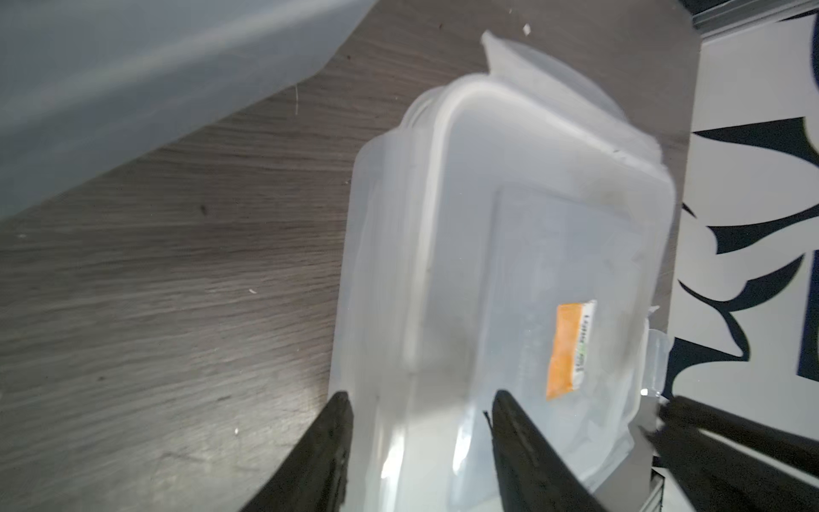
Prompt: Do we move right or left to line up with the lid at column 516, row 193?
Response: right

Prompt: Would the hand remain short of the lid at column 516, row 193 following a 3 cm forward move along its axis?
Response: Yes.

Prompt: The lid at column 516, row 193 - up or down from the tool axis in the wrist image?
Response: up

